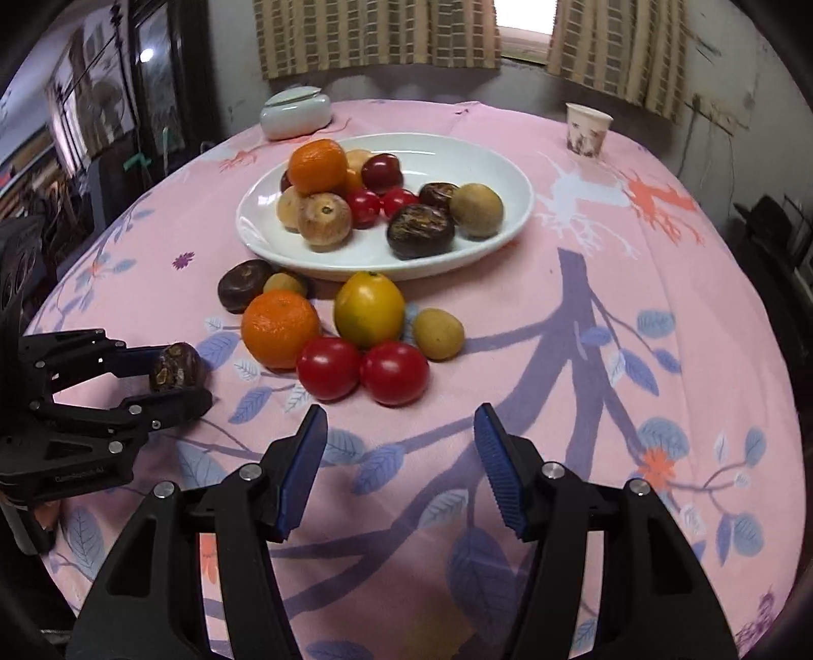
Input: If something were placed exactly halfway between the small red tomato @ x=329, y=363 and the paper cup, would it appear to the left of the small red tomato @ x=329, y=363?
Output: no
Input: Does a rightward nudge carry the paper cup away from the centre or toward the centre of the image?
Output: away from the centre
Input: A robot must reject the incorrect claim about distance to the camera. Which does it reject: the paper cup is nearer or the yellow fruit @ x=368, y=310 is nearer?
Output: the paper cup is nearer
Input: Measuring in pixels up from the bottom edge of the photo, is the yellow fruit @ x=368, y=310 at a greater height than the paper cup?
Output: no
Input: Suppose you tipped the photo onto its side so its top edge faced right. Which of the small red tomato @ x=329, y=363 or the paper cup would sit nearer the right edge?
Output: the paper cup
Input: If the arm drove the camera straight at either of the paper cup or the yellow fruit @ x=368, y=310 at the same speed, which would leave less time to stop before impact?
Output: the yellow fruit
